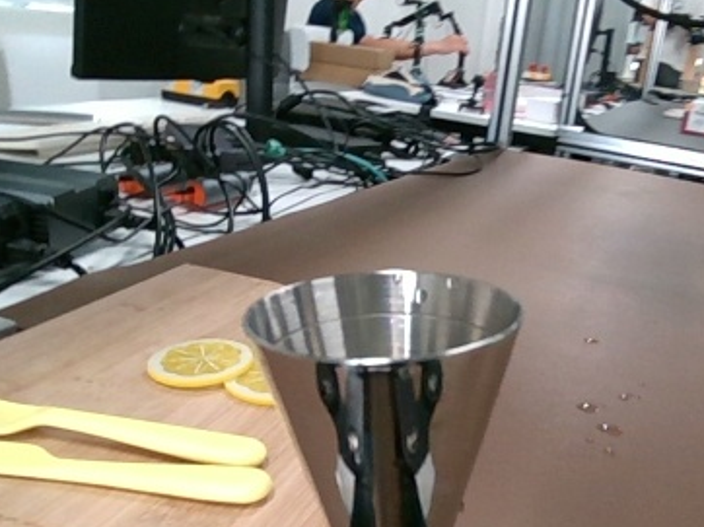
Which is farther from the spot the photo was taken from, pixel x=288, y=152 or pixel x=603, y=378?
Pixel x=288, y=152.
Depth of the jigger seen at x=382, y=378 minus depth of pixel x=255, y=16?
-40.7 inches.
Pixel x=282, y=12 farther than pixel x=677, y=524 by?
32.8 inches.
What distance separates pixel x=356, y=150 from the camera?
47.9 inches.
